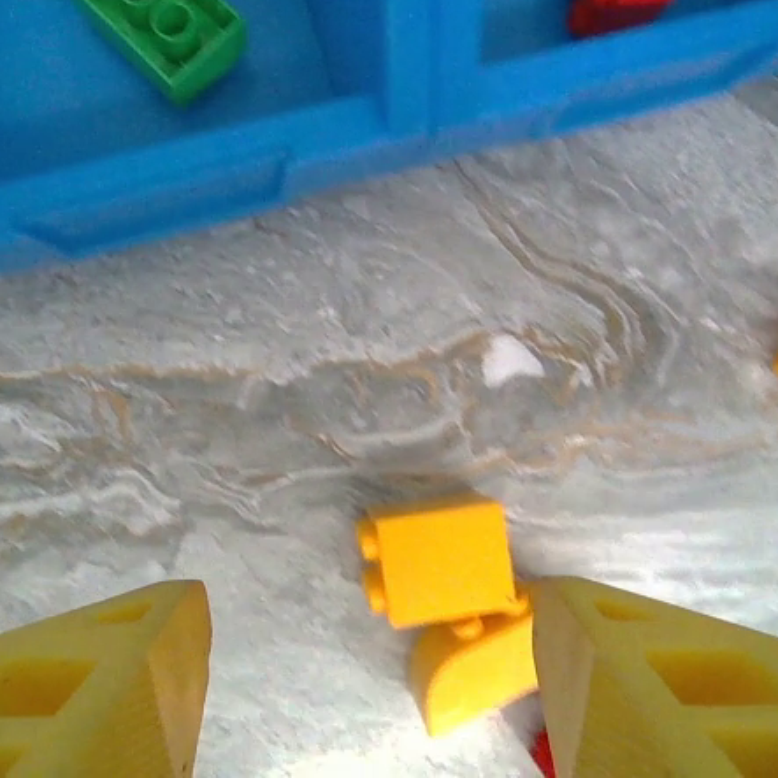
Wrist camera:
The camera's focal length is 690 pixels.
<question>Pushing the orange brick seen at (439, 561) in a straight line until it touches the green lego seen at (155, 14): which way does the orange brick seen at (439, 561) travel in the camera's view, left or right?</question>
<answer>left</answer>
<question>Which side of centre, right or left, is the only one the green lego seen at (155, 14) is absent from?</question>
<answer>right</answer>
